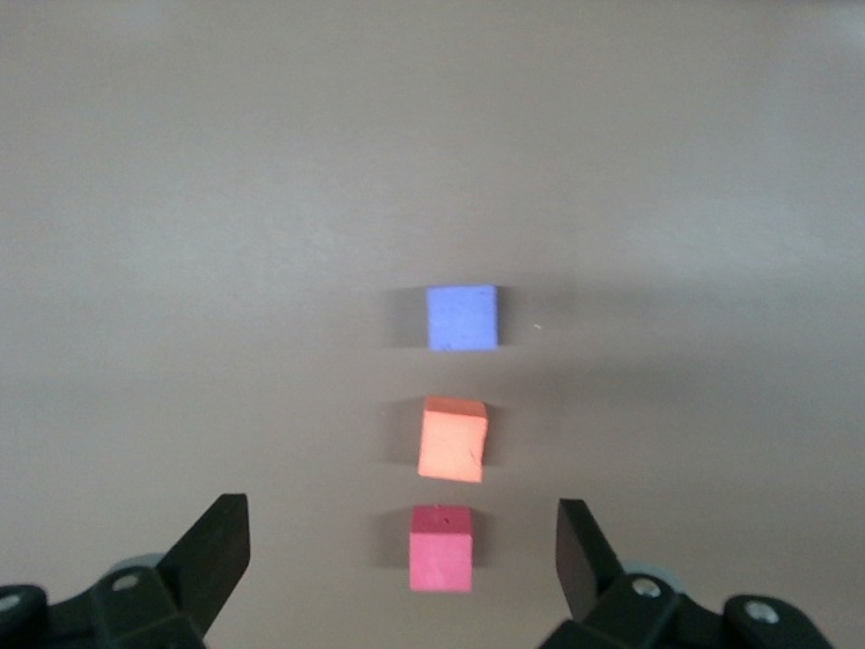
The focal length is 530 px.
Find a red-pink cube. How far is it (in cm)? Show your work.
Pixel: (439, 541)
Endpoints: (441, 506), (441, 591)
Span in pixels = 591 - 506 = 85 px
Real span ≈ 8.2 cm
Depth = focal length * real span / span in pixels = 530 * 8.2 / 85 = 51.1 cm
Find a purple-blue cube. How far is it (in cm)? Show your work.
Pixel: (461, 311)
Endpoints: (429, 319), (496, 317)
Span in pixels = sqrt((496 - 429)^2 + (319 - 317)^2) = 67 px
Real span ≈ 6.2 cm
Depth = focal length * real span / span in pixels = 530 * 6.2 / 67 = 49.0 cm
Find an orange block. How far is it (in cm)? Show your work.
Pixel: (454, 422)
Endpoints: (449, 479), (458, 399)
Span in pixels = sqrt((458 - 449)^2 + (479 - 399)^2) = 81 px
Real span ≈ 7.9 cm
Depth = focal length * real span / span in pixels = 530 * 7.9 / 81 = 51.7 cm
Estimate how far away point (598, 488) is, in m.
0.559
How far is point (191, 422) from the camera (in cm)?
55.4
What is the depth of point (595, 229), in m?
0.527
